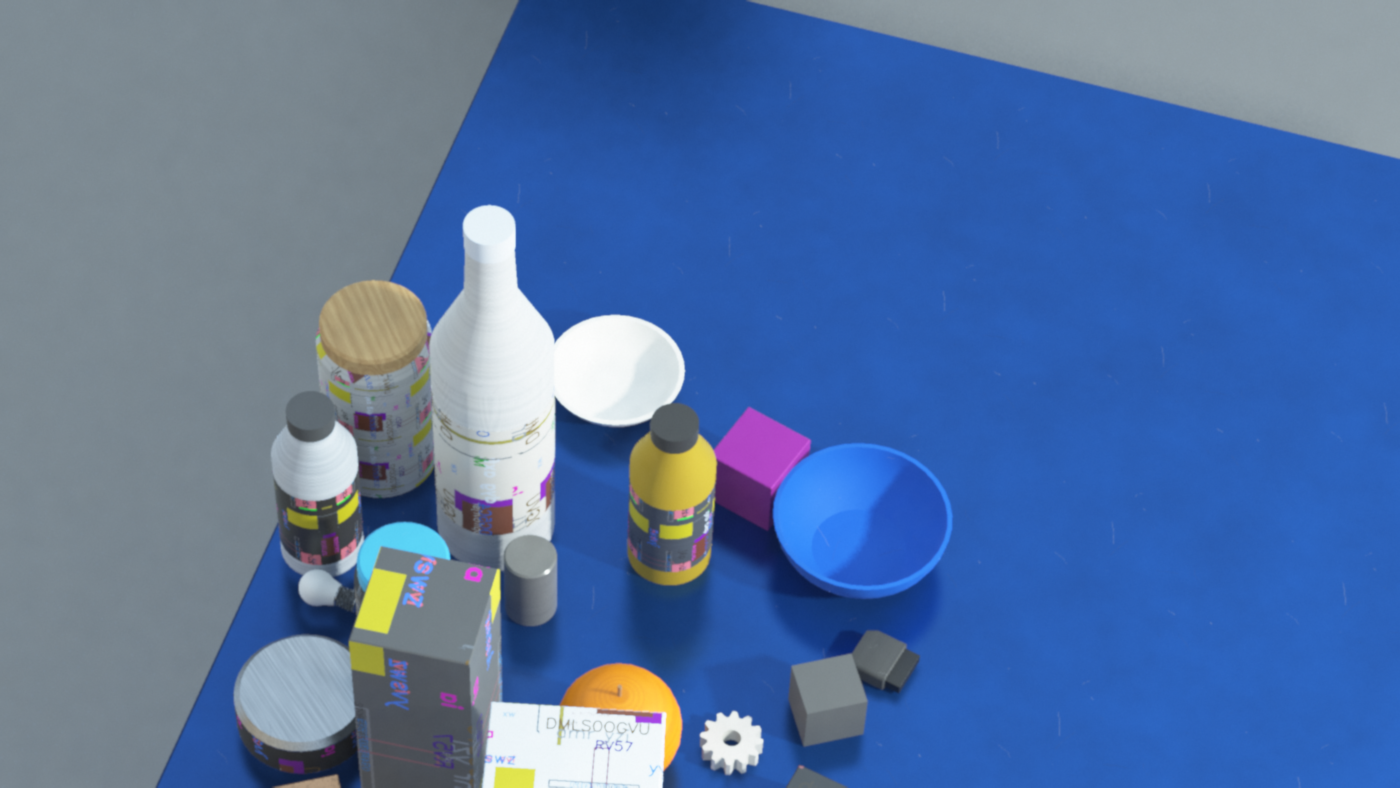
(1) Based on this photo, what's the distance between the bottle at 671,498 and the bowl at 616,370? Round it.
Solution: 0.2m
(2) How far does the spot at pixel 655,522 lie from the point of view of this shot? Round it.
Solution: 2.2m
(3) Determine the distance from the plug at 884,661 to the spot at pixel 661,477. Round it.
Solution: 0.2m
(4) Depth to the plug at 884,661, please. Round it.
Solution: 2.2m
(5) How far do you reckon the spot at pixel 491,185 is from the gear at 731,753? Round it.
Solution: 0.5m
